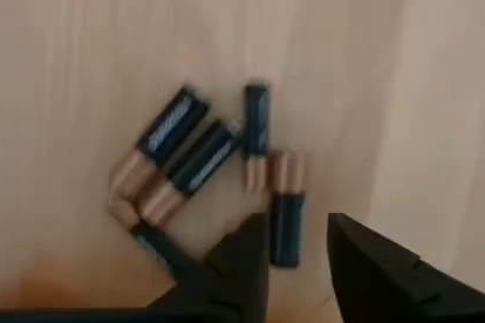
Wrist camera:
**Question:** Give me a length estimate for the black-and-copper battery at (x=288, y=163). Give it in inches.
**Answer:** 1.8 in.

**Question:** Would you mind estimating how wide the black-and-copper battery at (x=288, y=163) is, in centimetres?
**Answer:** 1.3 cm.

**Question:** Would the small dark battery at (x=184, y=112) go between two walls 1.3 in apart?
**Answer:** Yes.

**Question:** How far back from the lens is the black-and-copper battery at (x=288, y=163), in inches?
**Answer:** 6.1 in.

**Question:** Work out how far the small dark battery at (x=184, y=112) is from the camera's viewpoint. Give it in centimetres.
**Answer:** 14.3 cm.

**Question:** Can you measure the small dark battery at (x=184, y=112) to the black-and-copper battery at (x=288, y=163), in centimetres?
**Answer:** 4.6 cm.

